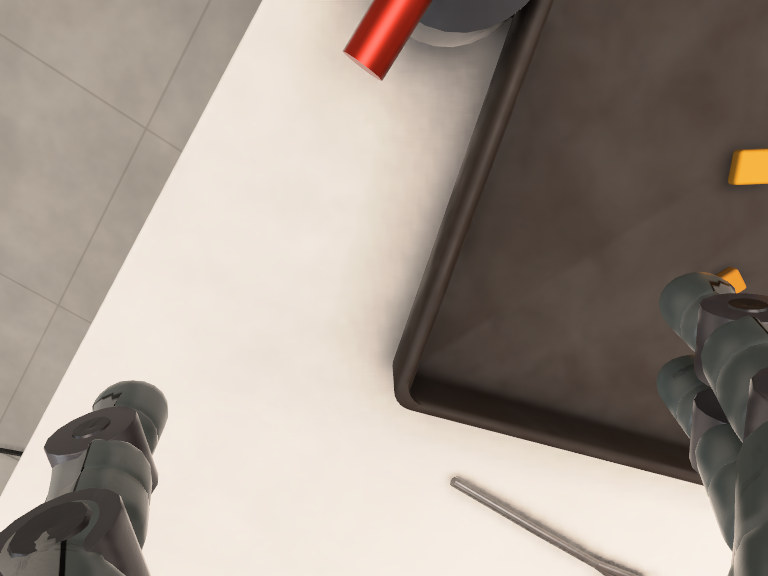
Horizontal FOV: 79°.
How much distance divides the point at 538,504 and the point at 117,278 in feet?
0.945

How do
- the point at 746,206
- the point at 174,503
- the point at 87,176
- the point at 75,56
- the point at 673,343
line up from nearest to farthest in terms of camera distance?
the point at 746,206 < the point at 673,343 < the point at 174,503 < the point at 75,56 < the point at 87,176

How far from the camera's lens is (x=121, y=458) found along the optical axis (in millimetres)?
95

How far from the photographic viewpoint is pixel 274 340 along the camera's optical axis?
0.861 feet

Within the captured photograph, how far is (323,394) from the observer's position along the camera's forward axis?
274 mm

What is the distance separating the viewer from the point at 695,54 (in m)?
0.214

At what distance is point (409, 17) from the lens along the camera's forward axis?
0.425 feet

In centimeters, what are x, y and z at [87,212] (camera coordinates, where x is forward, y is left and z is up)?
(97.1, 61.7, 15.7)

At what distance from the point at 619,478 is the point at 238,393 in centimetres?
24.4

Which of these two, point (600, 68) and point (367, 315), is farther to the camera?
point (367, 315)

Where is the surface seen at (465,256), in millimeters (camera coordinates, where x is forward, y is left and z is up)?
(243, -42, 16)

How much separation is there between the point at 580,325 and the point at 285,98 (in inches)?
7.63

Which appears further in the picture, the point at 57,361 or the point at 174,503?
the point at 57,361

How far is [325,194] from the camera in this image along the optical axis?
0.777 ft

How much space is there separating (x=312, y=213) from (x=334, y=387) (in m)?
0.102

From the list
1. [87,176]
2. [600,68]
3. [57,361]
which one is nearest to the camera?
[600,68]

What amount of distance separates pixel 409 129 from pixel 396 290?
83mm

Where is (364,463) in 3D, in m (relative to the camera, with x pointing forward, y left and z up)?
(0.290, 0.012, -0.109)

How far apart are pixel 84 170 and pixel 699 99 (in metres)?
1.056

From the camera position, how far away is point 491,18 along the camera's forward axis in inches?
6.70

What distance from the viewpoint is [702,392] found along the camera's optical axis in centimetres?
10.7

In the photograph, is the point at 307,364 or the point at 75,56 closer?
the point at 307,364

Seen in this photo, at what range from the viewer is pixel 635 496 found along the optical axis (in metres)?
0.302
